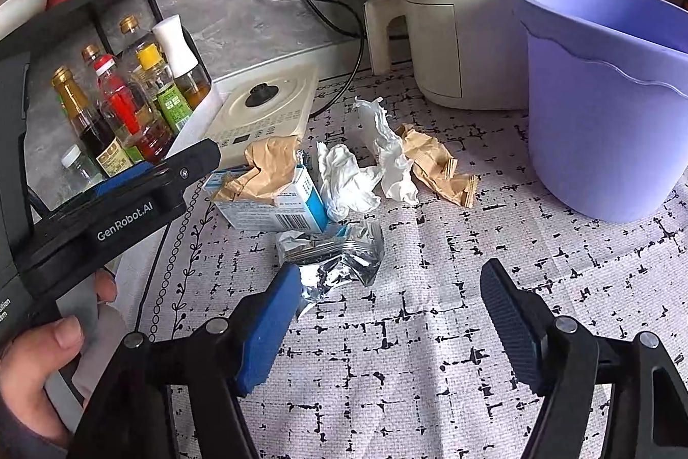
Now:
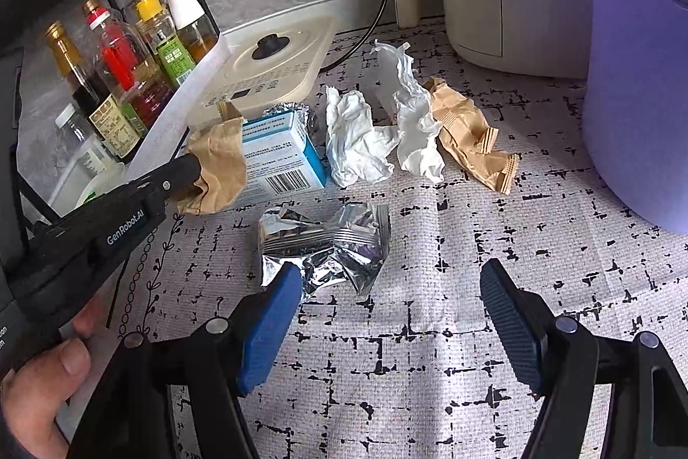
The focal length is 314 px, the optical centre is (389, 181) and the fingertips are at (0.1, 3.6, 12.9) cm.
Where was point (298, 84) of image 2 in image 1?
[293, 130]
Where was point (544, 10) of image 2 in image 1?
[495, 57]
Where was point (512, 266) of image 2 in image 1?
[478, 259]
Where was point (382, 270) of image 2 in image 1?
[379, 271]
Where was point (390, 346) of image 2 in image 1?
[391, 326]
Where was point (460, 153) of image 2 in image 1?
[430, 180]
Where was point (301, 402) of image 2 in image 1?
[326, 380]
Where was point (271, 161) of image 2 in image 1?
[279, 203]
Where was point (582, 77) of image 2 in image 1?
[530, 107]
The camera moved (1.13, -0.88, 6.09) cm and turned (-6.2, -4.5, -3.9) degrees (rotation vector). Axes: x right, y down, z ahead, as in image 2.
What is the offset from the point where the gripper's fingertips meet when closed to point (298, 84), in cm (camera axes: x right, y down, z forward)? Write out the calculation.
In image 1: (293, 130)
Lens distortion: too large to triangulate
Depth ≈ 29.4 cm
Right of the camera ≈ -9.1 cm
Down from the camera ≈ -9.7 cm
From the fingertips = (right, down, depth) − fingertips = (-9.1, -9.7, 29.4) − (0.1, 3.6, 12.9) = (-9.2, -13.3, 16.5) cm
Would closing now pinch that exact spot? no
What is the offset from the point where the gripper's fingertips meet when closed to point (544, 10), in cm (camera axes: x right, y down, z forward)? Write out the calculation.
In image 1: (495, 57)
Lens distortion: too large to triangulate
Depth ≈ 21.0 cm
Right of the camera ≈ 12.9 cm
Down from the camera ≈ -14.2 cm
From the fingertips = (right, down, depth) − fingertips = (12.9, -14.2, 21.0) − (0.1, 3.6, 12.9) = (12.8, -17.8, 8.1) cm
Would closing now pinch that exact spot? no
